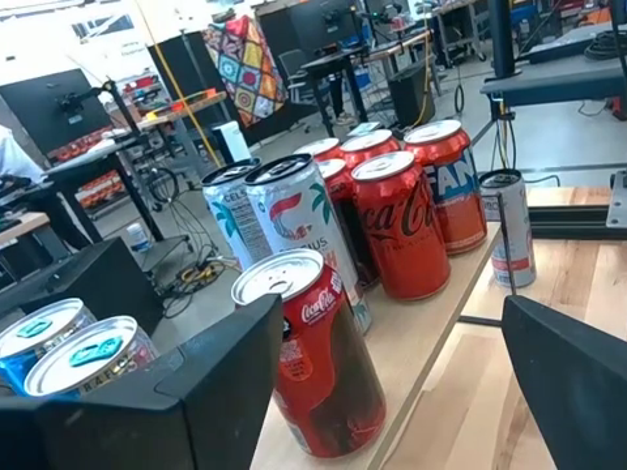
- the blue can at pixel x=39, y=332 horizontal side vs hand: Left.
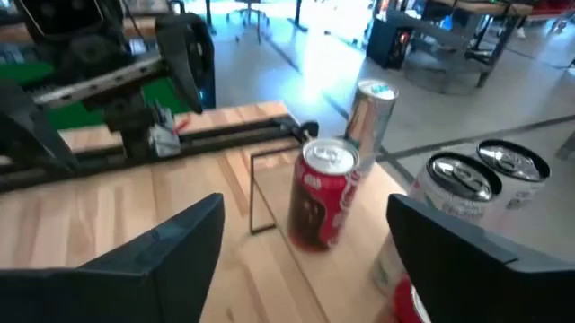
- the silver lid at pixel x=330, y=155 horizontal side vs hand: Right.
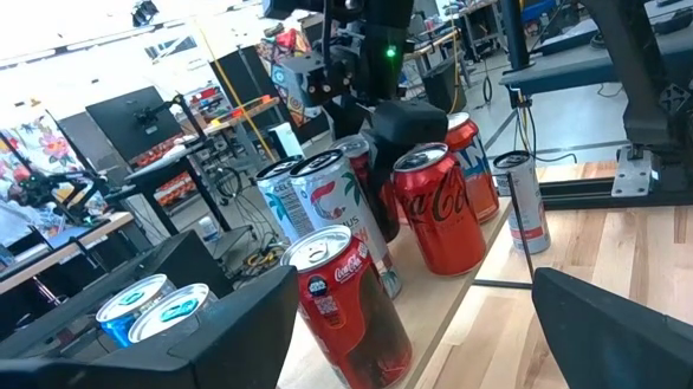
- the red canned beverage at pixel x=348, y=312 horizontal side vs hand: Left.
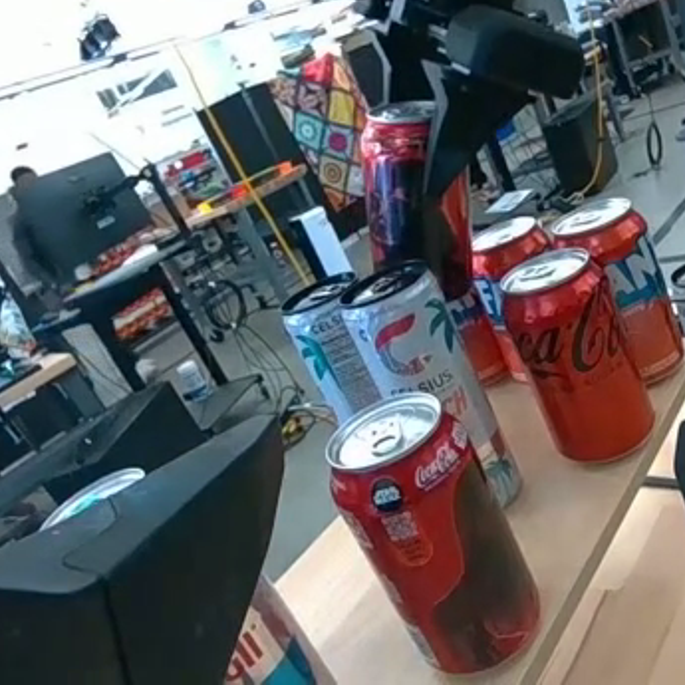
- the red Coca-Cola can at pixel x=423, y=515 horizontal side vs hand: Left.
